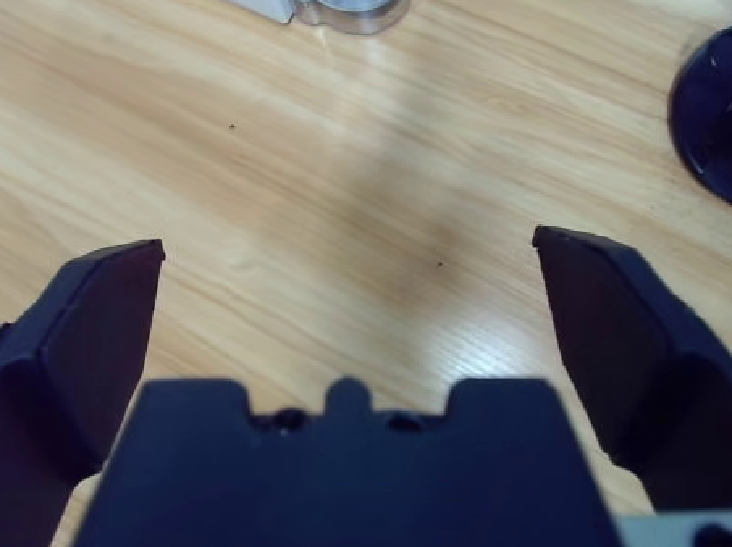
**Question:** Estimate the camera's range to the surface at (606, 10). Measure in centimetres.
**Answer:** Around 28.5 centimetres.

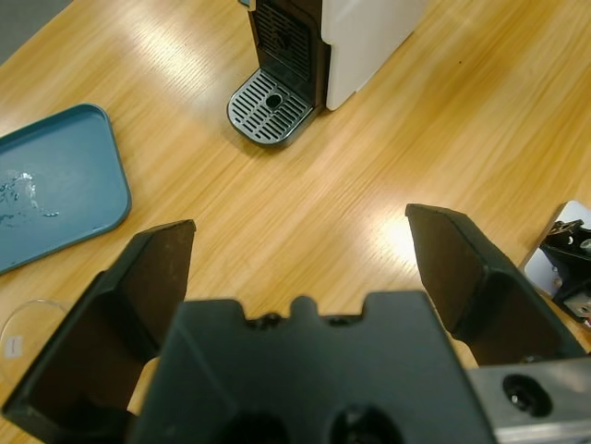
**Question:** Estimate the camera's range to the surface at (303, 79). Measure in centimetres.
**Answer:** Around 28.7 centimetres.

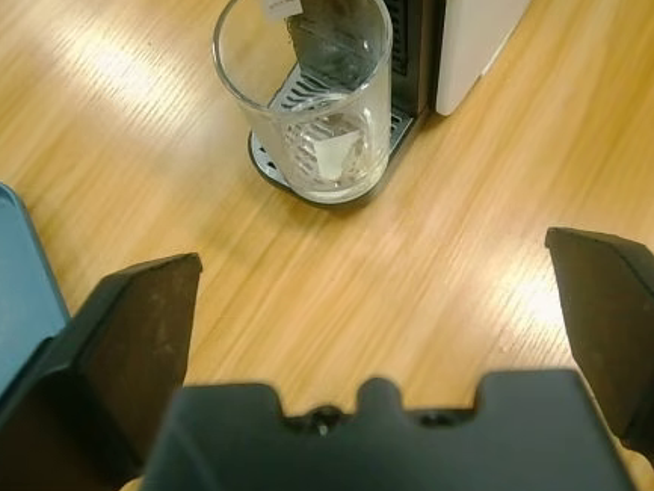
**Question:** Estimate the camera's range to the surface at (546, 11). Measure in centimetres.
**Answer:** Around 30.9 centimetres.

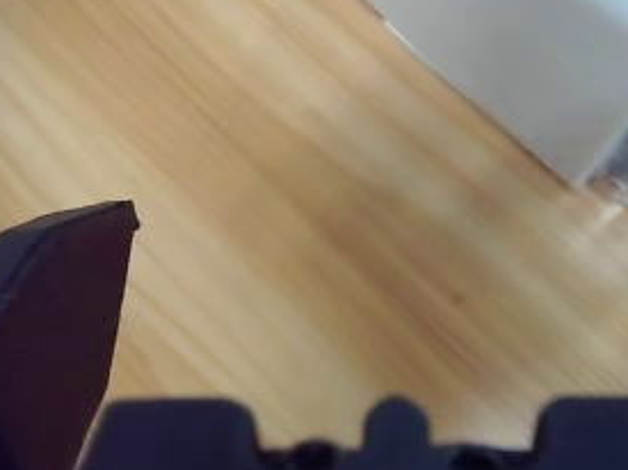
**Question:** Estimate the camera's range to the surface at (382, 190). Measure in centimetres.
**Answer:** Around 31.9 centimetres.

